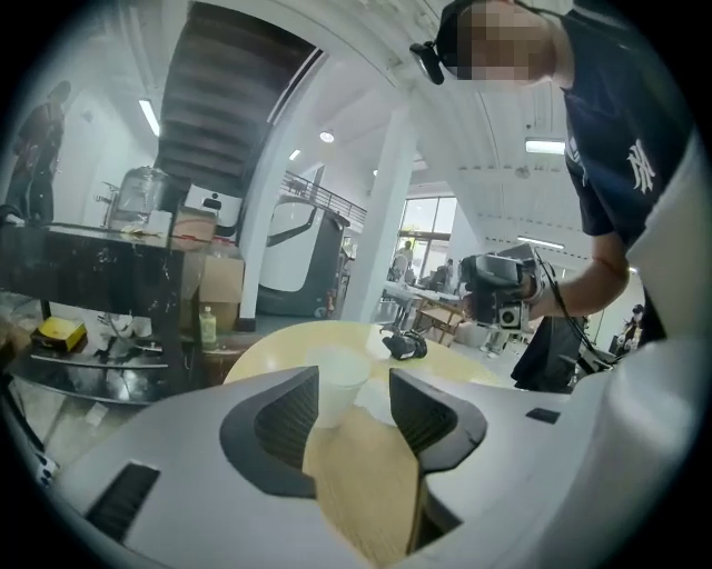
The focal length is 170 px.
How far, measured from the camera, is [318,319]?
1.586 m

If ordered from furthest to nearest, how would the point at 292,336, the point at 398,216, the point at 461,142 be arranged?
the point at 461,142 → the point at 398,216 → the point at 292,336

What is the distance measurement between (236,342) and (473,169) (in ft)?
11.912

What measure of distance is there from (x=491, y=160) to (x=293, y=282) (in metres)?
3.082

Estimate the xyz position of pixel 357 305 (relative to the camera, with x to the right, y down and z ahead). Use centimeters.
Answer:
(0.1, 16.0, 140.1)

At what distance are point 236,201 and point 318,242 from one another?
2.944ft

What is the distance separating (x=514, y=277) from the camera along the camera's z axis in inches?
6.22

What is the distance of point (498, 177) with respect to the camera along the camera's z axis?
185.8 cm

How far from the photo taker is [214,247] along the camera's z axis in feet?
3.364

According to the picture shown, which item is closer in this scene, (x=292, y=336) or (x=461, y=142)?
(x=292, y=336)

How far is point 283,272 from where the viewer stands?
51.02 inches

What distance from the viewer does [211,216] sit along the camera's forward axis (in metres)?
1.000

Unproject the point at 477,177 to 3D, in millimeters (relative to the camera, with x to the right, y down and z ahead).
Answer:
(1927, -1751, 2094)

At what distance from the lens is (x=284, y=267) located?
1291mm

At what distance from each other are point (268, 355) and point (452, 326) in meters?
1.175

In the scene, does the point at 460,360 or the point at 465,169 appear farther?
the point at 465,169

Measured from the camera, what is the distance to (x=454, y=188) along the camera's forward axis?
2.490 metres

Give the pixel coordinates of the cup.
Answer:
[337, 382]
